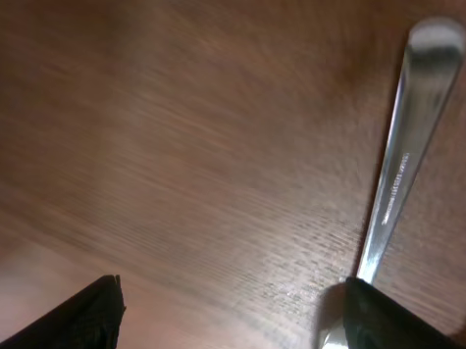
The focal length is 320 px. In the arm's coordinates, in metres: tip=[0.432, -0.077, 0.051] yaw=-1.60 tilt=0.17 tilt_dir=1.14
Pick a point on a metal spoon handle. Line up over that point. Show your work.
Metal spoon handle: pixel (438, 39)
Spot straight below the gripper: (248, 206)
Offset right in the image ≈ 0.066 m
Offset up in the image ≈ 0.072 m
Image right, in the arm's axes = (cos(yaw), sin(yaw)) = (cos(-1.60), sin(-1.60)) = (-0.029, -1.000)
Image up, in the arm's axes = (-sin(yaw), cos(yaw)) = (1.000, -0.029)
Move = offset right × image right + offset up × image up = 0.066 × (-0.029, -1.000) + 0.072 × (1.000, -0.029) = (0.070, -0.068) m
Goal = tip + move = (0.432, -0.077) + (0.070, -0.068) = (0.502, -0.145) m
Length of the move = √(0.070² + (-0.068)²) = 0.098 m
Lined up to begin with (within 0.02 m)? 0.098 ≥ 0.02, so no
